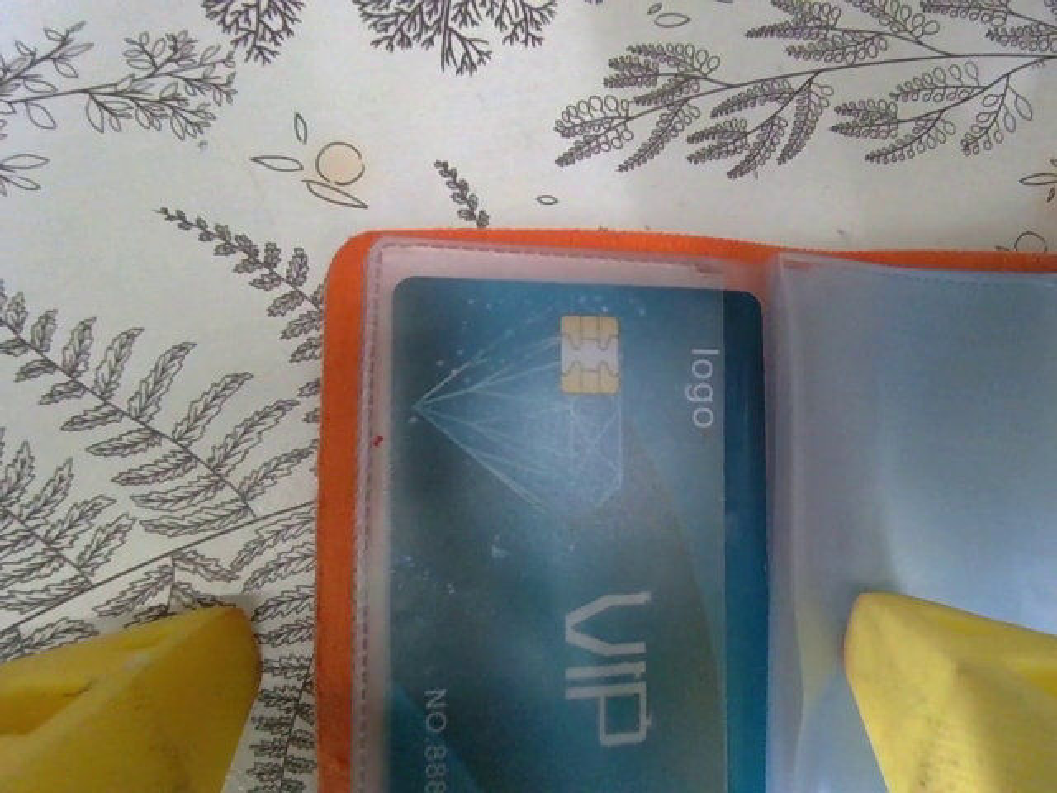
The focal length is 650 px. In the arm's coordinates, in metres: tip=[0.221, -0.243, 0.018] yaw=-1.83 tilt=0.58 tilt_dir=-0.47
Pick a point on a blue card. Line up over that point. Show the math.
Blue card: pixel (578, 527)
Where the gripper would land: (546, 633)
Error right in the image ≈ 0.003 m
Error up in the image ≈ 0.016 m
Image right, in the arm's axes = (cos(yaw), sin(yaw)) = (cos(-1.83), sin(-1.83)) = (-0.256, -0.967)
Image up, in the arm's axes = (-sin(yaw), cos(yaw)) = (0.967, -0.256)
Move = error right * image right + error up * image up = 0.003 * (-0.256, -0.967) + 0.016 * (0.967, -0.256) = (0.015, -0.007) m
Goal = tip + move = (0.221, -0.243) + (0.015, -0.007) = (0.236, -0.250) m
Distance to move = sqrt(0.015^2 + (-0.007)^2) = 0.017 m
Lined up before the move (within 0.02 m)? 0.017 < 0.02, so yes
